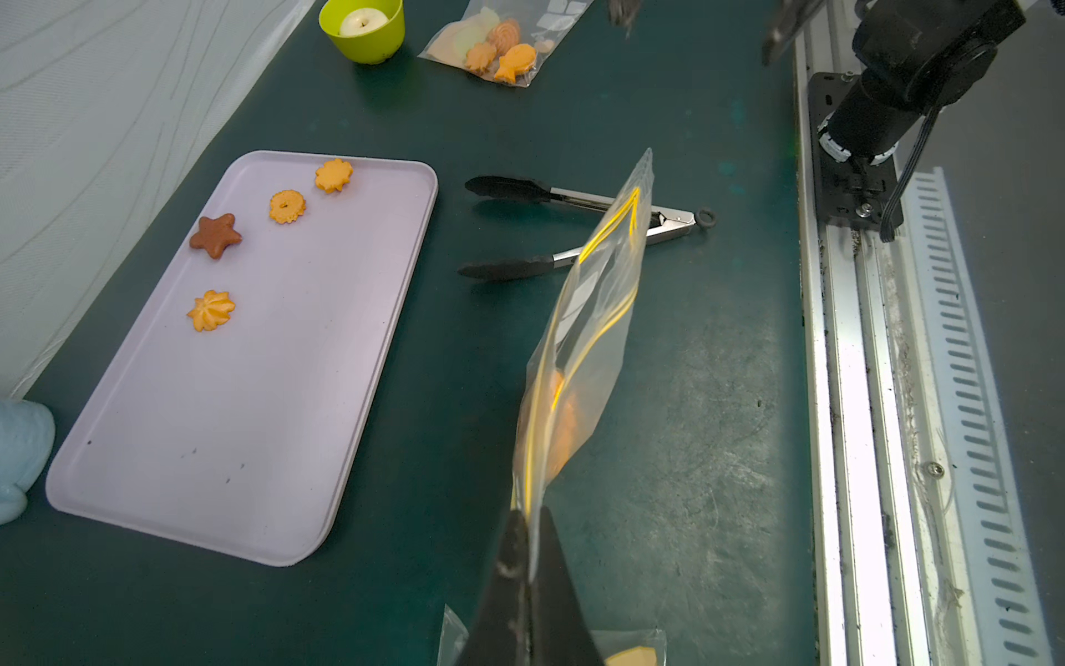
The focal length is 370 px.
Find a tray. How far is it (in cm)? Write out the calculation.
Position in the image: (230, 433)
Edges: (177, 541), (300, 153)
Apparent size = √((300 − 177)² + (541 − 153)²) = 407 px
Real size ≈ 38.9 cm
Depth = focal length × real size / apparent size = 370 × 38.9 / 407 = 35.4 cm
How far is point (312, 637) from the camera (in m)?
0.27
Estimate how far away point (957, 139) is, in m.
0.39
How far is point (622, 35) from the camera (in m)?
0.50
